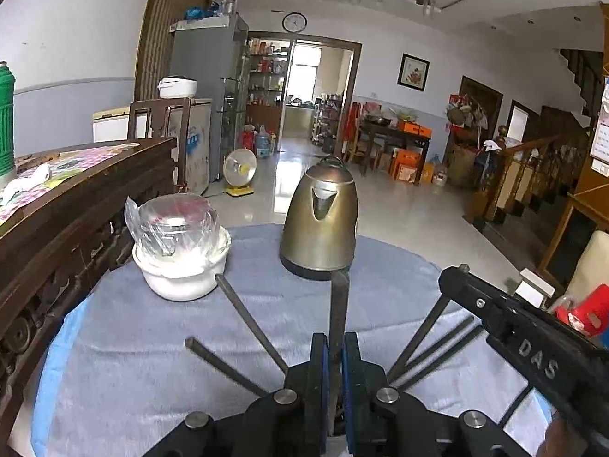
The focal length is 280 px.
[request] Before I go further, how long is the brass kettle at <319, 235>? Report lengths in m. Round it.
[reply] 0.24 meters
[request] Between the grey cloth at <131, 379> and the white bowl at <190, 287>, which is nearer the lens?
[reply] the grey cloth
[request] Ignore everything else; how wide is the brass kettle at <319, 235>? Report lengths in m. Round it.
[reply] 0.13 meters
[request] How far away does the brass kettle at <319, 235> sit from the point where this was shot? Report lengths in m. Round it.
[reply] 0.52 meters
